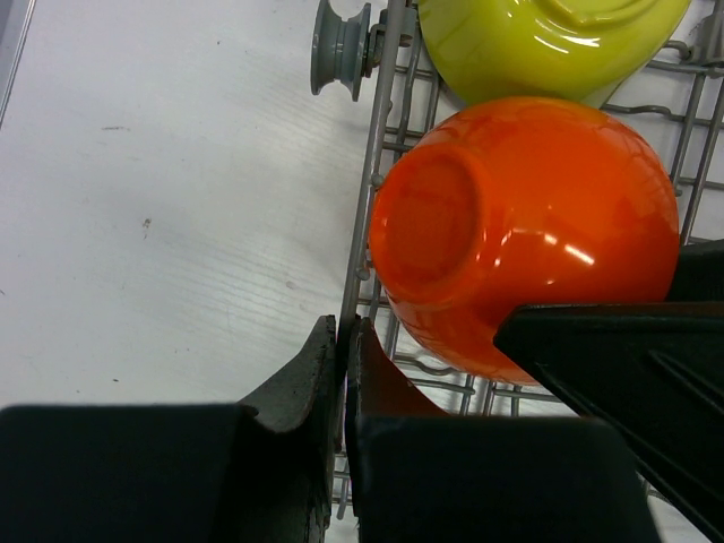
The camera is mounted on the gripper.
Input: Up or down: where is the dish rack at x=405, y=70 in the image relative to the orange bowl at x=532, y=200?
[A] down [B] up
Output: [B] up
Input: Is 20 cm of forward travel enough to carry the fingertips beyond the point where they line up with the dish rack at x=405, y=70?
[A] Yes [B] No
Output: [A] Yes
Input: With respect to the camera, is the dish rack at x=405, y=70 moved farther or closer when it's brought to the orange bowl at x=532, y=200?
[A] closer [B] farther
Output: [A] closer
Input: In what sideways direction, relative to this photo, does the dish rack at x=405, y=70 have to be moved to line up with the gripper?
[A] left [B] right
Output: [A] left
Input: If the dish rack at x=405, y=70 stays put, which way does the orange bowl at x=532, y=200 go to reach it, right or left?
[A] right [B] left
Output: [B] left
